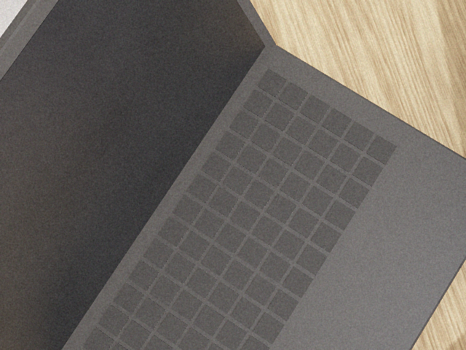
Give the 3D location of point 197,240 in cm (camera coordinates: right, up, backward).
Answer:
(-2.6, -4.8, -43.7)

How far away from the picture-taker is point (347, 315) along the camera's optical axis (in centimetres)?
42.3

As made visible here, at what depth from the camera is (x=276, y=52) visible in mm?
458

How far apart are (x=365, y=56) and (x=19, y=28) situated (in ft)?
0.887

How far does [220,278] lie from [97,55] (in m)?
0.184

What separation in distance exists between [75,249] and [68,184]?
0.052 m

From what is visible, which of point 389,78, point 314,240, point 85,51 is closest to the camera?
point 85,51

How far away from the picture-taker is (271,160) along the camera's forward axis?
1.454 ft

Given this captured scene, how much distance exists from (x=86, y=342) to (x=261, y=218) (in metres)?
0.153

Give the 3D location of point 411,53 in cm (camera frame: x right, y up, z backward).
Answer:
(13.7, 9.3, -46.4)

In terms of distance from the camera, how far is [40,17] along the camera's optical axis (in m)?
0.296

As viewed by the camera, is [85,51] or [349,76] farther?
[349,76]

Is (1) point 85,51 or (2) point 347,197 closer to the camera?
(1) point 85,51

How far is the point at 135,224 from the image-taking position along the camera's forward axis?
425 mm

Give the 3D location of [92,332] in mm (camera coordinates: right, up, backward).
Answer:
(-101, -112, -432)

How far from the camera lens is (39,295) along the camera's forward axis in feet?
1.251

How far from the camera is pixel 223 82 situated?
430mm

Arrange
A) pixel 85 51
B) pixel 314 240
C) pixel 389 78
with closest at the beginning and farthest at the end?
pixel 85 51 < pixel 314 240 < pixel 389 78

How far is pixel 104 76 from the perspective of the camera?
0.343 meters

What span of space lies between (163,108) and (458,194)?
218mm

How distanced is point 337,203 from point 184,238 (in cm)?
11.4

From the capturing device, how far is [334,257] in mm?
430
